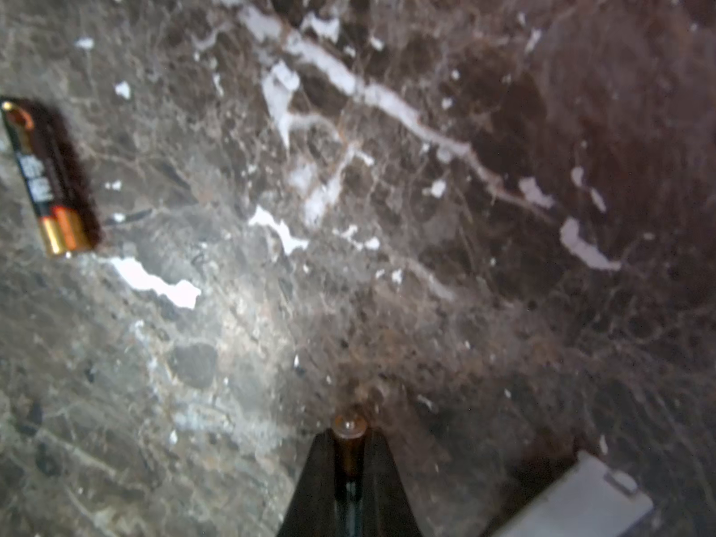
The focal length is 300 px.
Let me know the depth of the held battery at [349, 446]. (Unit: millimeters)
It's roughly 85 millimetres from the lens.
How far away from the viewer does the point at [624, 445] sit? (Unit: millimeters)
About 99 millimetres.
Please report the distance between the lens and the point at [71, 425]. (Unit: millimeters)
101 millimetres or so.
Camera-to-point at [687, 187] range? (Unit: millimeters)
The depth is 92 millimetres.
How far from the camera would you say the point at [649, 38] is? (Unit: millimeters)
Estimated at 88 millimetres.
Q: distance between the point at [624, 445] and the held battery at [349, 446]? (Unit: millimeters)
Best guess: 90 millimetres.
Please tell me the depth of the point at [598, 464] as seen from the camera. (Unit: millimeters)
Depth: 89 millimetres.
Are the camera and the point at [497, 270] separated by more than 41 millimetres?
yes
